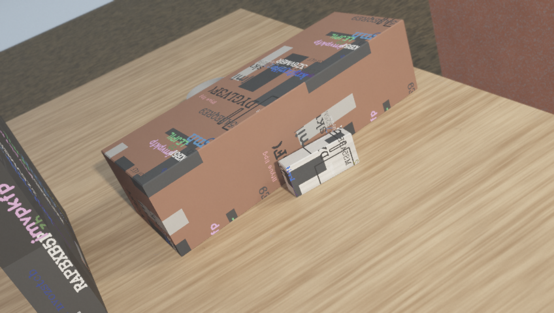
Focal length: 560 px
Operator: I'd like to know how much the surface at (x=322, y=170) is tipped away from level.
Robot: 90°
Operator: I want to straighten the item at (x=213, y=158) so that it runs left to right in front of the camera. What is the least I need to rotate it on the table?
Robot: 36°
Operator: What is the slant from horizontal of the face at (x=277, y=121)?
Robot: 90°
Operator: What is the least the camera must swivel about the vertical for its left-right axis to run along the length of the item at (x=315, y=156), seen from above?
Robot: 25°
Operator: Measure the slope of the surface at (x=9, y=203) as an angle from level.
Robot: 90°
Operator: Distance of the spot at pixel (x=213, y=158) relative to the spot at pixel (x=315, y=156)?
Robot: 7.4 centimeters
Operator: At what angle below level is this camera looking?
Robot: 31°
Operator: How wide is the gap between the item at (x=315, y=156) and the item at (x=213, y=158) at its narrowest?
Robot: 0.9 centimeters
